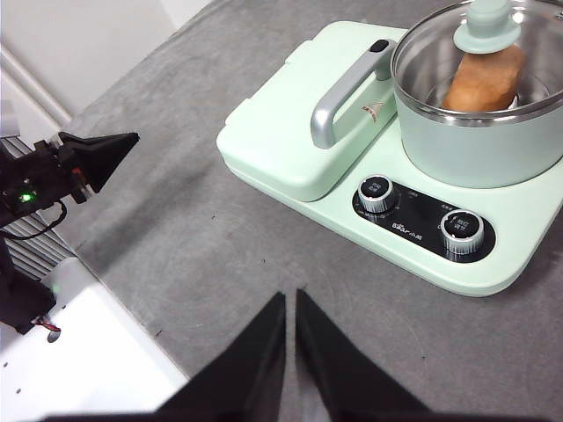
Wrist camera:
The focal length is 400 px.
How far is the point at [110, 287] away from the lid at pixel [487, 32]? Measure in millimeters.
500 mm
How far is the tan-brown potato at pixel [483, 81] away from the pot at pixel [479, 132]? Measure in millimeters.
53 mm
How far is the point at [453, 158] away from the point at [81, 361]? Measure in millimeters.
460 mm
How far is the point at [54, 382] away from the point at [362, 218]? Measure in millimeters.
400 mm
How far is the point at [91, 134] away from the point at [223, 276]? Measure in millimeters.
472 mm
please estimate depth for the tan-brown potato at pixel [483, 81]
Measure in millimeters.
332 mm
please estimate depth for the lid at pixel [487, 32]
Measure in millimeters.
309 mm
From where this photo was taken, how far away is the pot at pixel [479, 132]? Measure in millimeters.
311 mm
